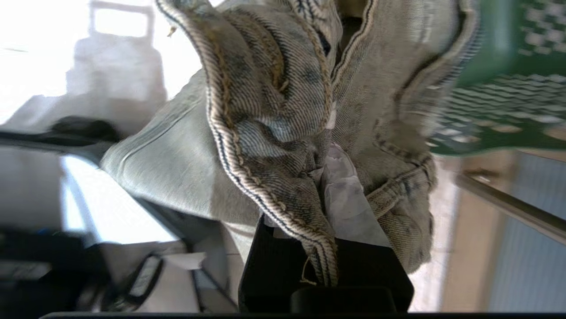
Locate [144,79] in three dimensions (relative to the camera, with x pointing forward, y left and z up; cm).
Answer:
(50.8, 24.6, 14.1)

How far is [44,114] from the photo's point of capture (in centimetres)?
52.1

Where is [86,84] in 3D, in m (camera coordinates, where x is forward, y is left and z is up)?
(0.510, 0.353, 0.133)

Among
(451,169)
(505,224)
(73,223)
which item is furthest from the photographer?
(451,169)

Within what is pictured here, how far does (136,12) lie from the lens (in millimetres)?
483

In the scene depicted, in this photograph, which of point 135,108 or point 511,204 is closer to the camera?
point 511,204

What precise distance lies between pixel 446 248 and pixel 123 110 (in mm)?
707

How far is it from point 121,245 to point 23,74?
409 millimetres

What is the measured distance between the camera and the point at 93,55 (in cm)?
49.8

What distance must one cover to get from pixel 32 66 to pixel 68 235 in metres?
0.37

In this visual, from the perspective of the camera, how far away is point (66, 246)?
1.082 feet

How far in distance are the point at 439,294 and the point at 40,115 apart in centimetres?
90.3

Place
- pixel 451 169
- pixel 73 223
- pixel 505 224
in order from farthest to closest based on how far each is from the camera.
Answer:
1. pixel 451 169
2. pixel 505 224
3. pixel 73 223

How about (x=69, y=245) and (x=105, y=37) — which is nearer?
(x=69, y=245)

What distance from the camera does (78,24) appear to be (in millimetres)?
487

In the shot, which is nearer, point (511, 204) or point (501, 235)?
point (511, 204)

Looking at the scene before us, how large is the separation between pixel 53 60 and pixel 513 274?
2.800 ft

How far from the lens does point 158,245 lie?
33.8 centimetres

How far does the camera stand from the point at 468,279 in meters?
0.56

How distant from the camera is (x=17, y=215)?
1.025 ft

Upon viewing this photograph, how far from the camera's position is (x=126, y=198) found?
30.9cm

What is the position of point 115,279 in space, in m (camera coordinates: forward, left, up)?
(0.349, 0.206, -0.148)

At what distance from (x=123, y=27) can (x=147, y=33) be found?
4.2cm
